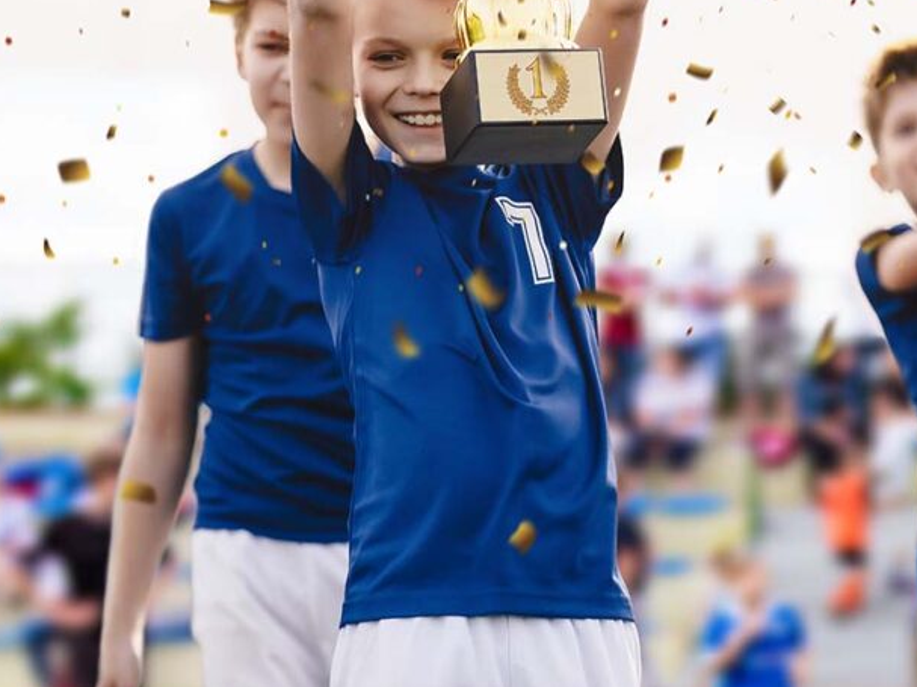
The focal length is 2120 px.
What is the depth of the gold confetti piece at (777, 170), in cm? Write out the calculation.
Edge pixels: (777, 151), (777, 194)
Actual size ≈ 6.9 cm
Size in the image = 194 - 151 = 43 px
Distance = focal length × actual size / size in the image = 2120 × 6.9 / 43 = 340.2 cm
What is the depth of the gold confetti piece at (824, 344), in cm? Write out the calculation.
Edge pixels: (835, 316), (815, 366)
Actual size ≈ 9.1 cm
Size in the image = √((835 - 815)² + (366 - 316)²) = 54 px
Distance = focal length × actual size / size in the image = 2120 × 9.1 / 54 = 357.3 cm
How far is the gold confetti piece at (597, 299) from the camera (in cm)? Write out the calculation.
Edge pixels: (576, 296), (625, 304)
Actual size ≈ 7.6 cm
Size in the image = √((625 - 576)² + (304 - 296)²) = 50 px
Distance = focal length × actual size / size in the image = 2120 × 7.6 / 50 = 322.2 cm
